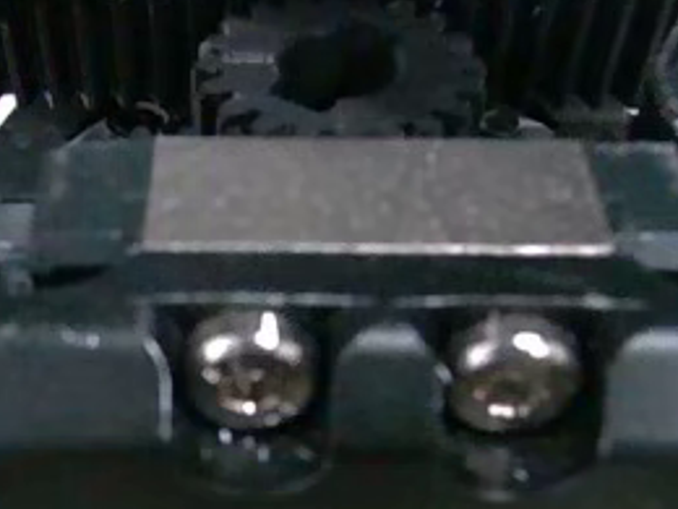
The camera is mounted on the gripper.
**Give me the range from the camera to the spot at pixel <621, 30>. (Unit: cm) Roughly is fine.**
7 centimetres.

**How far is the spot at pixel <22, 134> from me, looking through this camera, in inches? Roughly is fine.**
3 inches.

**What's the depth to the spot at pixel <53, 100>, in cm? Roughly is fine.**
7 centimetres.

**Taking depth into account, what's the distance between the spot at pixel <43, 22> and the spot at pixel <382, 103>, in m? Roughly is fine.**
0.02 metres.

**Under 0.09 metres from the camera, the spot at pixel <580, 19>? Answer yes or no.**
Yes.

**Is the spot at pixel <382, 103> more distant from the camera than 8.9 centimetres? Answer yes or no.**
No.

